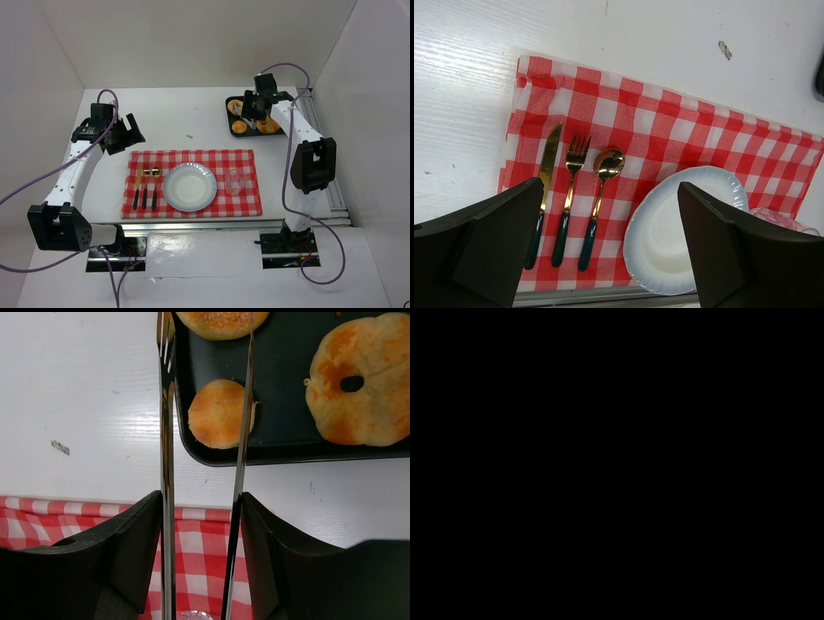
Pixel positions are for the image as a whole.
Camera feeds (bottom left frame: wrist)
The horizontal offset in the image from the tool tip to the small round bun at (219, 413) is 0.5 inches to the right.
Right now, the black tray at (288, 444) is 6.0 inches from the gripper tips.
Looking down the gripper's axis, the fingertips are behind the small round bun at (219, 413) by 4.2 inches.
